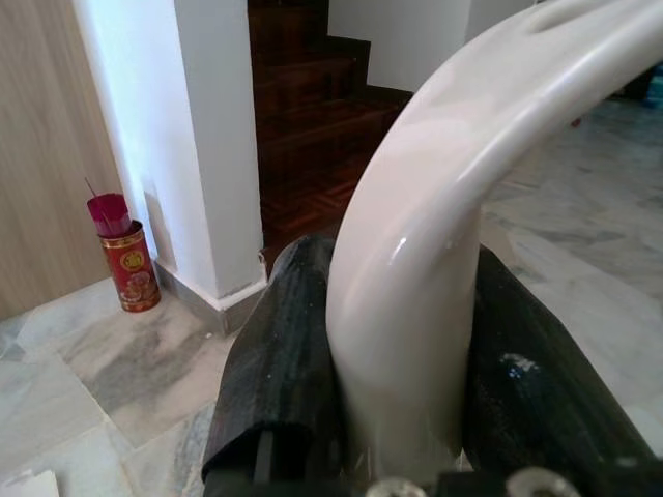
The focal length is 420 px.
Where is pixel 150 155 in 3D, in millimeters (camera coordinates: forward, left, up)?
(925, 408, 198)

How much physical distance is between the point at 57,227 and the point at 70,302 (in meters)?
0.20

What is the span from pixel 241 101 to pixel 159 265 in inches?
20.71

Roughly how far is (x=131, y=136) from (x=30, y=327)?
519mm

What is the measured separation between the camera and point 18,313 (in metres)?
1.03

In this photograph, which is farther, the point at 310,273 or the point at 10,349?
the point at 10,349

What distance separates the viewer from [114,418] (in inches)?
31.93

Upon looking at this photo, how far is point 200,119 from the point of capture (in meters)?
0.76

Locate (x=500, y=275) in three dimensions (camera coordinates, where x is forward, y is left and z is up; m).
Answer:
(0.069, -0.028, -0.005)

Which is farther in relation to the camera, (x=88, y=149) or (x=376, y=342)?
(x=88, y=149)

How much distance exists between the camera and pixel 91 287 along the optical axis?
44.36 inches

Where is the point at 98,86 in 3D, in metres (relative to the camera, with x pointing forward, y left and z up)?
(0.971, 0.552, 0.372)

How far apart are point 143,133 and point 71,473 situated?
67.4 centimetres

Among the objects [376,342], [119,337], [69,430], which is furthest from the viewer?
[119,337]

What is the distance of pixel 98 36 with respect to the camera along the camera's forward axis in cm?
88.8

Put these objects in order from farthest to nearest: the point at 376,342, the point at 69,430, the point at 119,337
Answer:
the point at 119,337 > the point at 69,430 > the point at 376,342

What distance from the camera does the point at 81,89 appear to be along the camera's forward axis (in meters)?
0.96

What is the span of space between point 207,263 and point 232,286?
3.23 inches

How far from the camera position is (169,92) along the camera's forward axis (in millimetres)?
790

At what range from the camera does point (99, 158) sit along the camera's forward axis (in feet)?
3.41

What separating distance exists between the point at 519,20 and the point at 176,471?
0.86 meters

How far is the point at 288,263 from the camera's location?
7.2 cm
